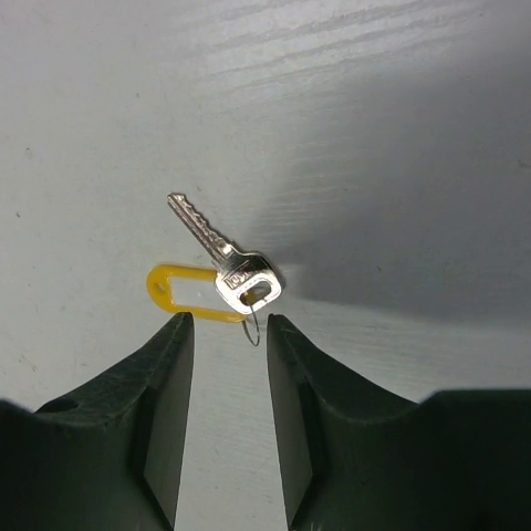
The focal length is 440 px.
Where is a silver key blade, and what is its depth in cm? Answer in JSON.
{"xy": [216, 246], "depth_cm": 16.3}
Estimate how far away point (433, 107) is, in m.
0.107
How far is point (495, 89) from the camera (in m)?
0.100
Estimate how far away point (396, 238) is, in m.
0.130
